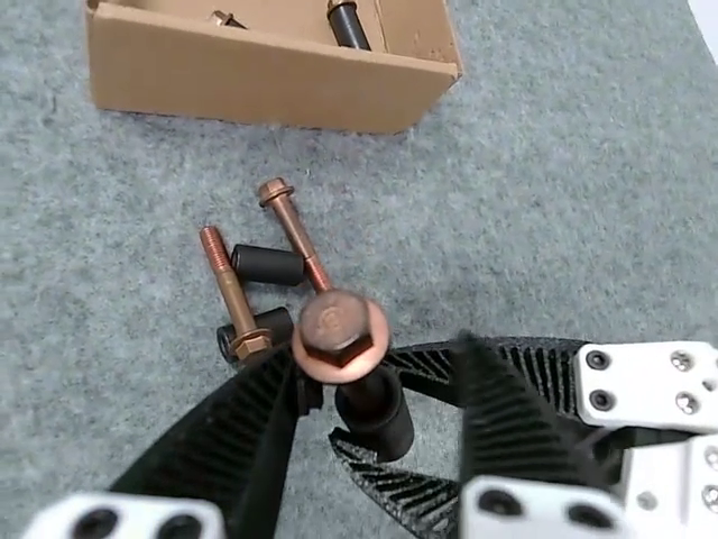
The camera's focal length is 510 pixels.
Query: closer one? the black sleeve located at (267, 265) / the point at (487, 143)
Result: the black sleeve located at (267, 265)
Query: Please compare the long bolt located at (295, 236) and the point at (572, 89) and say which is nearer to the camera.
Result: the long bolt located at (295, 236)
Query: Compute the norm of the vector from the black sleeve located at (267, 265) to the long bolt located at (295, 236).
Result: approximately 2.6 centimeters
Query: Which is closer to where the photo was taken from, the point at (319, 64) or the point at (494, 239)?
Result: the point at (319, 64)
Query: If you measured from the camera, would the point at (574, 520) or the point at (545, 335) be closer?
Result: the point at (574, 520)
